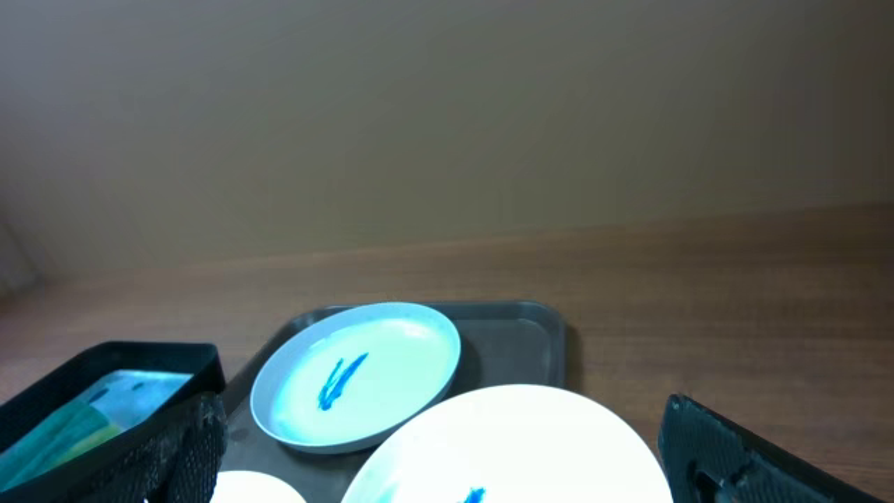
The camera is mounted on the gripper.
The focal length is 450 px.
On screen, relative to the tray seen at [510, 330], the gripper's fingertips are lower.
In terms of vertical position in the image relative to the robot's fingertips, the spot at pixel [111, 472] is further down.
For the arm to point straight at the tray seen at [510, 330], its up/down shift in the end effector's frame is 175 millimetres down.
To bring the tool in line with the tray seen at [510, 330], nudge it right.
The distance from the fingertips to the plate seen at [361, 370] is 333 millimetres.
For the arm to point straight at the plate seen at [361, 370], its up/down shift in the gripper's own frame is 199 millimetres down.
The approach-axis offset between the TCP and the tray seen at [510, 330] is 286 millimetres.
